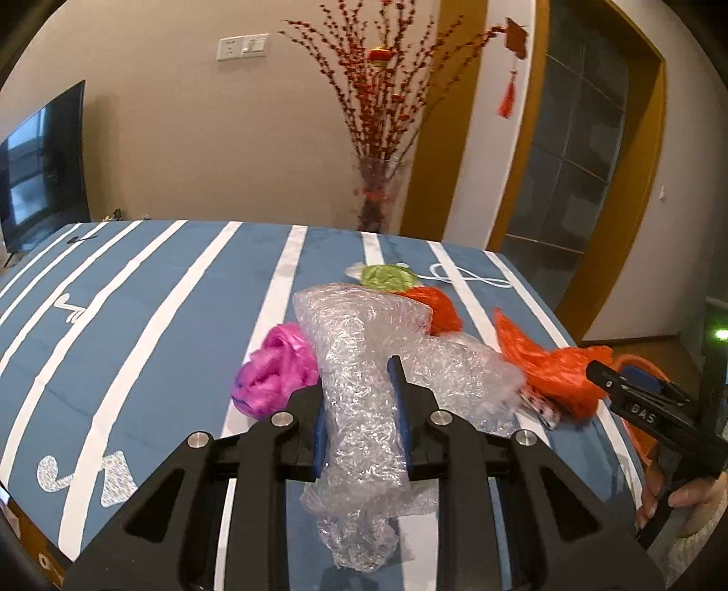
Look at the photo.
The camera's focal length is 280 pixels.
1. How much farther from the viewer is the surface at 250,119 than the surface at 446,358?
525 mm
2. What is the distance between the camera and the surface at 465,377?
132 mm
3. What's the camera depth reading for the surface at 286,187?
810 mm
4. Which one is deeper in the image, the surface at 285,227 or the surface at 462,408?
The surface at 285,227
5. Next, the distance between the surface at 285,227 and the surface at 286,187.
387 mm
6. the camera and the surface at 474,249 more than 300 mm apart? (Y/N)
Y
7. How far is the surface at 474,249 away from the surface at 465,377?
478 mm
